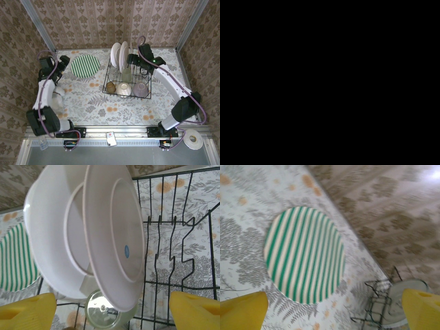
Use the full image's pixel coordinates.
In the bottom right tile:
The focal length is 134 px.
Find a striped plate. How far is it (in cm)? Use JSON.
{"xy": [304, 254], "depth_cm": 34.3}
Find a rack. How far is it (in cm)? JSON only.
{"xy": [376, 302], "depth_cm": 50.2}
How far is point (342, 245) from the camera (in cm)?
45.7
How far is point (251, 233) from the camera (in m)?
0.263
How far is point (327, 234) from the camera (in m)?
0.413
